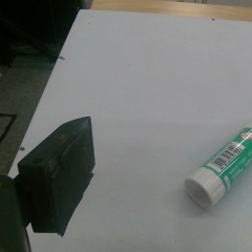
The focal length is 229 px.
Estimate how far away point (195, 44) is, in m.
0.30
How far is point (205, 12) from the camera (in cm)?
41.6
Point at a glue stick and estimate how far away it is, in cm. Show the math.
Position in the image: (234, 159)
Edge pixels: (223, 148), (245, 170)
Size in pixels = √((245 − 223)² + (170 − 148)²) = 31 px
Physical size ≈ 2.2 cm
Distance = focal length × physical size / size in pixels = 229 × 2.2 / 31 = 16.3 cm
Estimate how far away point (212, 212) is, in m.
0.16
